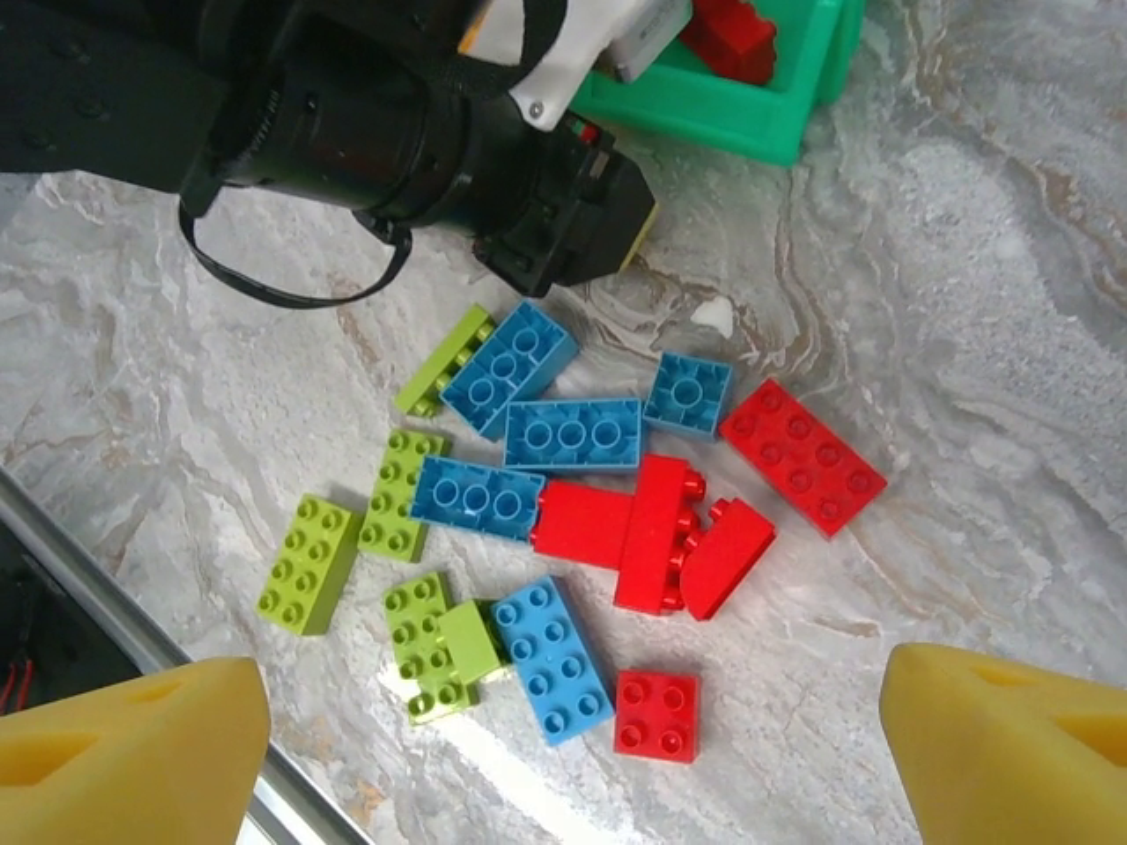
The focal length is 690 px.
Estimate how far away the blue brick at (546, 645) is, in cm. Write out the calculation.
Real size ~ 6.2 cm
Opposite edges: (522, 591), (584, 729)
Size in pixels = sqrt((584 - 522)**2 + (729 - 591)**2) = 151 px
Distance = focal length * real size / size in pixels = 690 * 6.2 / 151 = 28.3 cm
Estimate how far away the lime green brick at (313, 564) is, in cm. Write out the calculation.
Real size ~ 6.2 cm
Opposite edges: (287, 628), (337, 507)
Size in pixels = sqrt((337 - 287)**2 + (628 - 507)**2) = 131 px
Distance = focal length * real size / size in pixels = 690 * 6.2 / 131 = 32.7 cm
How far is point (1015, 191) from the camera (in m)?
0.30
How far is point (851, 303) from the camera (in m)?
0.31
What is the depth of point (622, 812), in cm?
28.3
